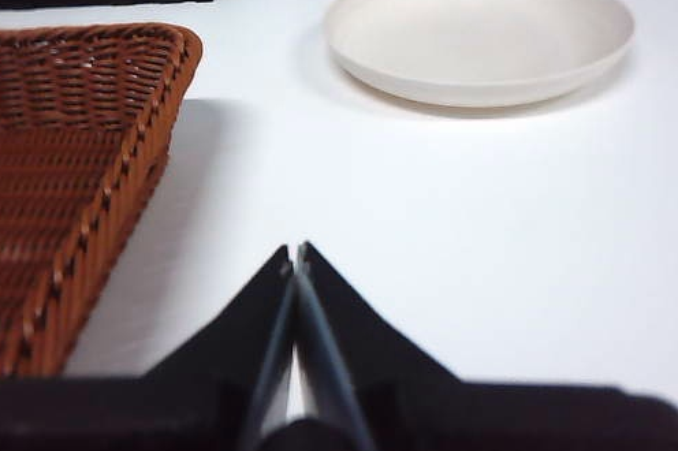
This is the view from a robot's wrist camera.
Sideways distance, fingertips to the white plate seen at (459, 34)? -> Probably 11.9 cm to the right.
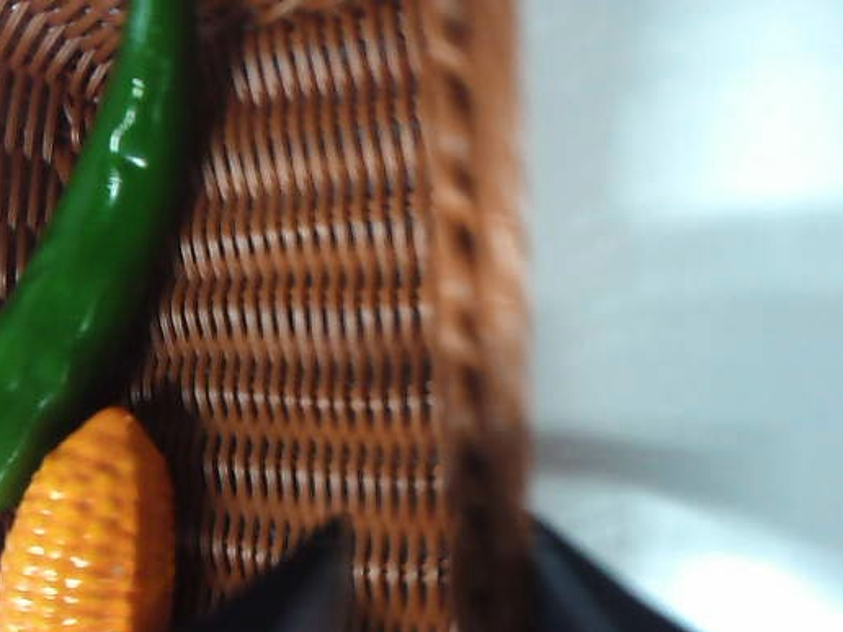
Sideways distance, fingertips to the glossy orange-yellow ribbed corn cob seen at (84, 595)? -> Probably 8.8 cm to the left.
